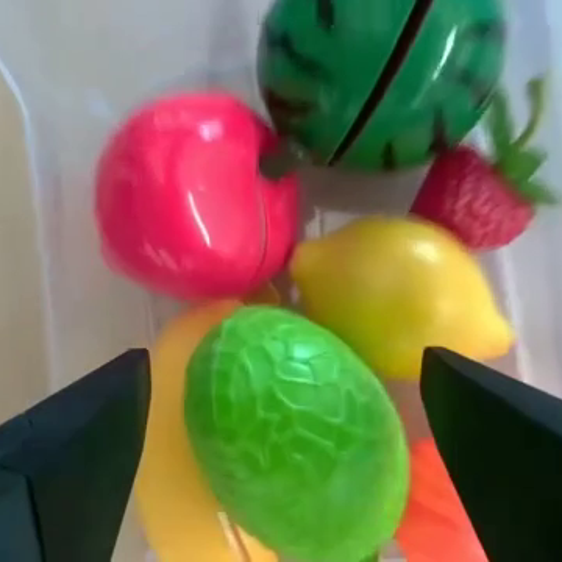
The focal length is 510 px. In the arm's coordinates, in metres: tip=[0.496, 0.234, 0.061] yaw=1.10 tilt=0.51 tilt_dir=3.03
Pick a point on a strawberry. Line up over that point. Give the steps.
Strawberry: pixel (481, 194)
Where the gripper would land: (288, 368)
Gap right in the picture ≈ 0.049 m
Gap up in the picture ≈ 0.045 m
Picture right, in the arm's axes = (cos(yaw), sin(yaw)) = (cos(1.10), sin(1.10)) = (0.454, 0.891)
Picture up, in the arm's axes = (-sin(yaw), cos(yaw)) = (-0.891, 0.454)
Move = gap right * picture right + gap up * picture up = 0.049 * (0.454, 0.891) + 0.045 * (-0.891, 0.454) = (-0.018, 0.064) m
Target = tip + move = (0.496, 0.234) + (-0.018, 0.064) = (0.478, 0.298) m
Distance to move = sqrt((-0.018)^2 + 0.064^2) = 0.066 m
Lined up already (within 0.02 m)? 0.066 >= 0.02, so no
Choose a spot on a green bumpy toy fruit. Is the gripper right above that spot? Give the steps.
Green bumpy toy fruit: pixel (294, 430)
Where the gripper would land: (288, 368)
Gap right in the picture ≈ 0.001 m
Gap up in the picture ≈ -0.013 m
Picture right, in the arm's axes = (cos(yaw), sin(yaw)) = (cos(1.10), sin(1.10)) = (0.454, 0.891)
Picture up, in the arm's axes = (-sin(yaw), cos(yaw)) = (-0.891, 0.454)
Move = gap right * picture right + gap up * picture up = 0.001 * (0.454, 0.891) + (-0.013) * (-0.891, 0.454) = (0.012, -0.005) m
Target = tip + move = (0.496, 0.234) + (0.012, -0.005) = (0.508, 0.229) m
Distance to move = sqrt(0.012^2 + (-0.005)^2) = 0.013 m
Lined up (within 0.02 m)? 0.013 < 0.02, so yes
